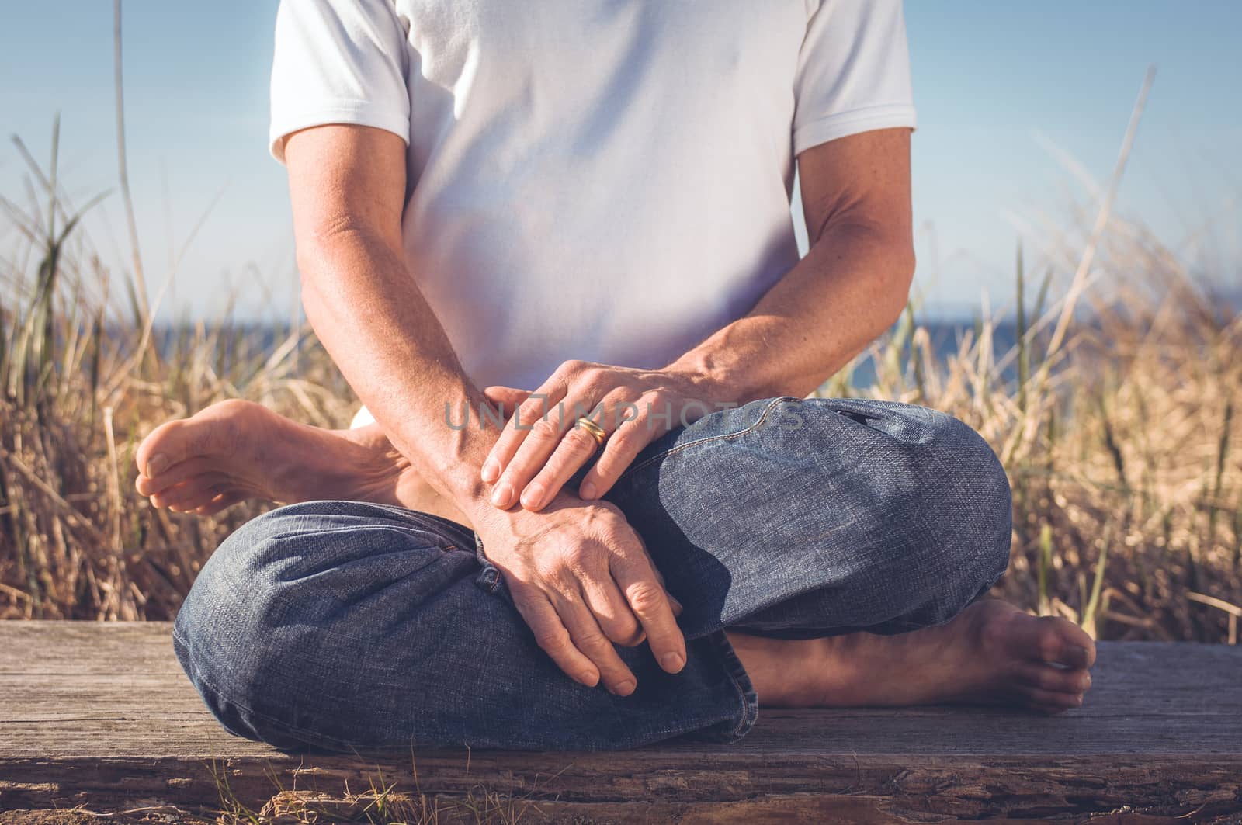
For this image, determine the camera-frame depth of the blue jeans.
123 cm
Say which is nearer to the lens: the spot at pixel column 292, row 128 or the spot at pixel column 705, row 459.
the spot at pixel column 705, row 459
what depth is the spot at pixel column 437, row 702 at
118 cm
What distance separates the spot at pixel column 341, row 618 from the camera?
116 cm
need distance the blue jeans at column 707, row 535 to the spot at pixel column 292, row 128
61 cm
